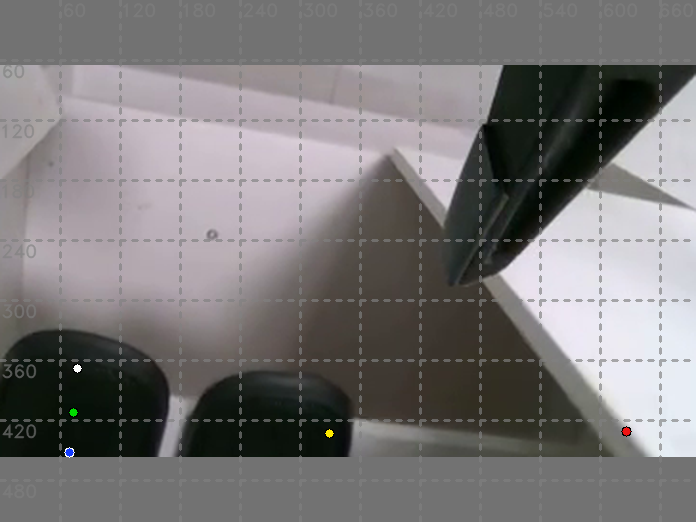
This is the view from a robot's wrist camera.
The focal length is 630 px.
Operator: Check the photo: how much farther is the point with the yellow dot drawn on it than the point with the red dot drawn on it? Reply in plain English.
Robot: Compared with the point with the red dot drawn on it, the point with the yellow dot drawn on it is farther from the lens by 2.2 inches.
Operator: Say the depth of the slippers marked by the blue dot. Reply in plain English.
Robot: The slippers marked by the blue dot sits 9.0 inches from the camera.
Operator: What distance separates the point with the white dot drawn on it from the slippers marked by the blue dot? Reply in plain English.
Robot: The distance from the point with the white dot drawn on it to the slippers marked by the blue dot is 1.5 inches.
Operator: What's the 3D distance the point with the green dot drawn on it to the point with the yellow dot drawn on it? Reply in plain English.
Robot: Going straight from the point with the green dot drawn on it to the point with the yellow dot drawn on it covers 3.9 inches.
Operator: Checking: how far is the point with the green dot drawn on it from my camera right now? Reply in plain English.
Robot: The point with the green dot drawn on it has a depth from the camera of 8.8 inches.
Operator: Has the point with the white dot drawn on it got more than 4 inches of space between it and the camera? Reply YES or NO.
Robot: YES.
